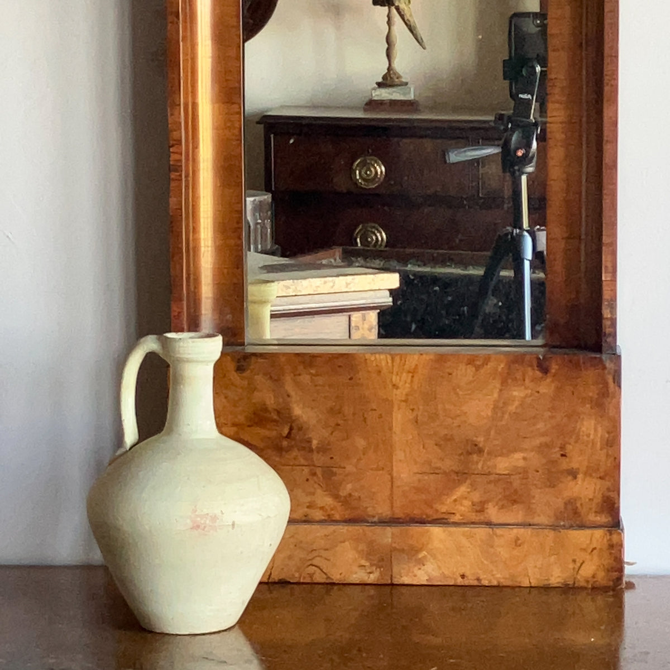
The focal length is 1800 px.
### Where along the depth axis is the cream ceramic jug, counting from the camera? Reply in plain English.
Approximately 1.47 meters.

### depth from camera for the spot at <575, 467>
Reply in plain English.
It's 1.60 meters away.

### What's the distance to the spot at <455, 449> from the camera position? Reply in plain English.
The spot at <455, 449> sits about 1.61 meters away.

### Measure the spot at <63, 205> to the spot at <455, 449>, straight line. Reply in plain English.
I get 0.43 meters.

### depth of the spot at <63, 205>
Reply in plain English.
Close to 1.69 meters.

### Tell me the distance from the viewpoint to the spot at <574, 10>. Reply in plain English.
That's 1.59 meters.

